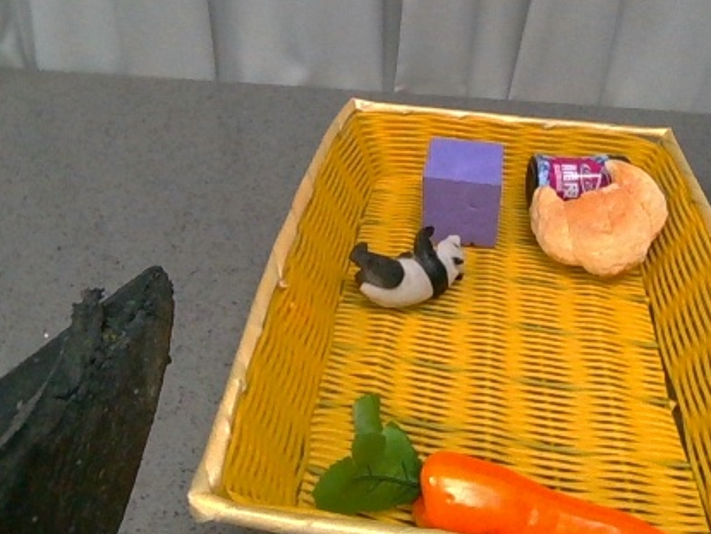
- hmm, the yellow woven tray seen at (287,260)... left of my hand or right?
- Left.
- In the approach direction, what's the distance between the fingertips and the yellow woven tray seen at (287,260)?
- 25.1 centimetres.
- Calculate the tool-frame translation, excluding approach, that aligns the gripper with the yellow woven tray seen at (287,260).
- Left by 7.1 centimetres, then down by 18.8 centimetres.
